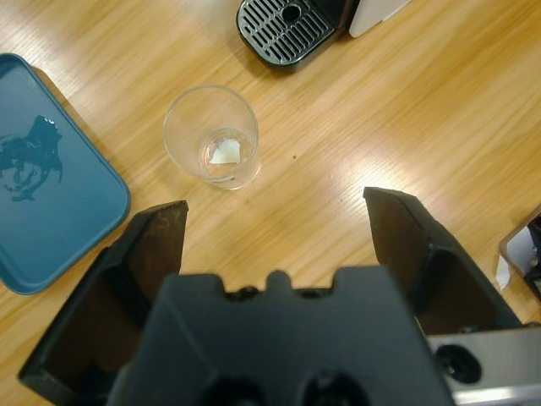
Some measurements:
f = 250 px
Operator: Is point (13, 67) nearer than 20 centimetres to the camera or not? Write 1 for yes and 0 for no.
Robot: 0
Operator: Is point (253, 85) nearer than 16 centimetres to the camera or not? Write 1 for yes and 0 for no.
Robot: 0
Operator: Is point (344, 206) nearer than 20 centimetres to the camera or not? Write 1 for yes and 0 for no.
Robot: 0
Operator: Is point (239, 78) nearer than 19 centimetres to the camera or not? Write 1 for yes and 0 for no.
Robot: 0
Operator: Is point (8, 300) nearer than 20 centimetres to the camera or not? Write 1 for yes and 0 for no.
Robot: 0
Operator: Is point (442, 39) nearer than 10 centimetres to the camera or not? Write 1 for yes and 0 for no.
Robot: 0
